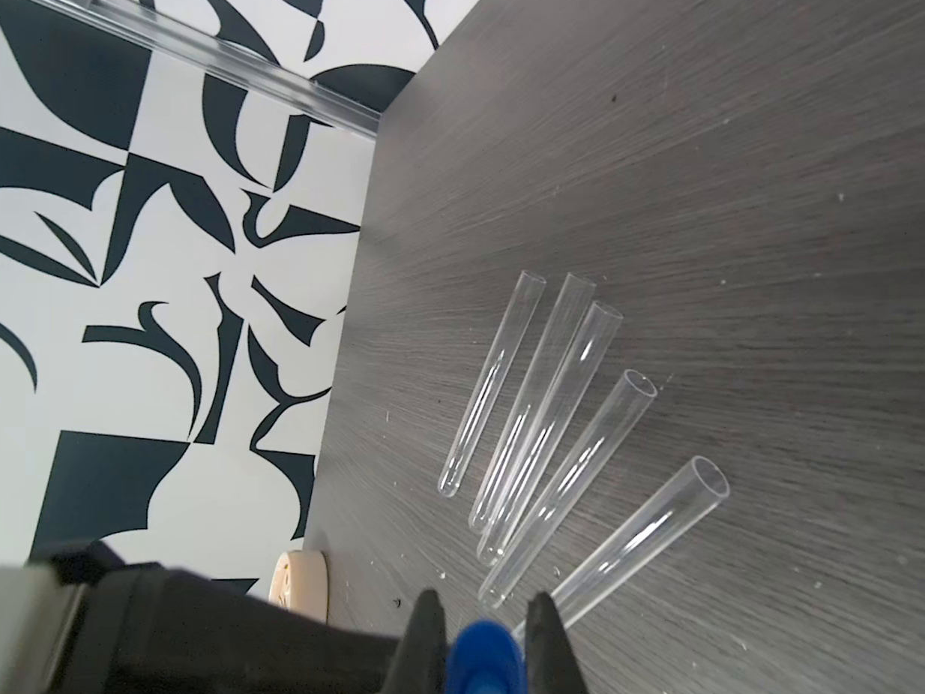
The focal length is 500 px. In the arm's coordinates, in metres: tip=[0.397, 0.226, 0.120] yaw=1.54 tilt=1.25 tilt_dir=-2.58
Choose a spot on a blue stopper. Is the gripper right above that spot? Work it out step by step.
Blue stopper: pixel (483, 686)
Spot straight below the gripper: (817, 610)
Offset right in the picture ≈ 0.006 m (as if seen from straight overhead; perspective puts the point's pixel left of the landing spot)
Offset up in the picture ≈ -0.009 m
Picture right, in the arm's axes = (cos(yaw), sin(yaw)) = (cos(1.54), sin(1.54)) = (0.031, 1.000)
Picture up, in the arm's axes = (-sin(yaw), cos(yaw)) = (-1.000, 0.031)
Move = offset right × picture right + offset up × picture up = 0.006 × (0.031, 1.000) + (-0.009) × (-1.000, 0.031) = (0.009, 0.006) m
Goal = tip + move = (0.397, 0.226) + (0.009, 0.006) = (0.406, 0.232) m
Length of the move = √(0.009² + 0.006²) = 0.011 m
Lined up (within 0.02 m)? 0.011 < 0.02, so yes
